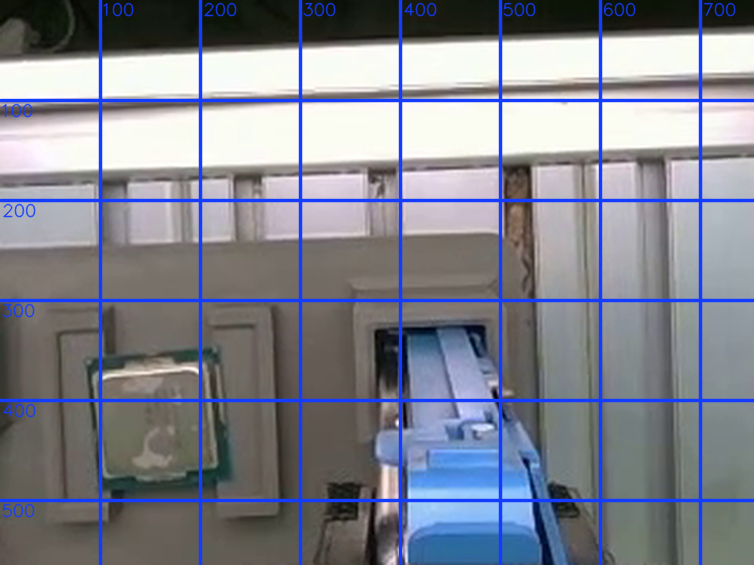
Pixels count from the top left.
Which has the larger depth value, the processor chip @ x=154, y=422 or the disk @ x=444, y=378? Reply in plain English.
The processor chip is deeper.
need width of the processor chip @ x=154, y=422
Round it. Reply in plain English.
Somewhere near 0.04 m.
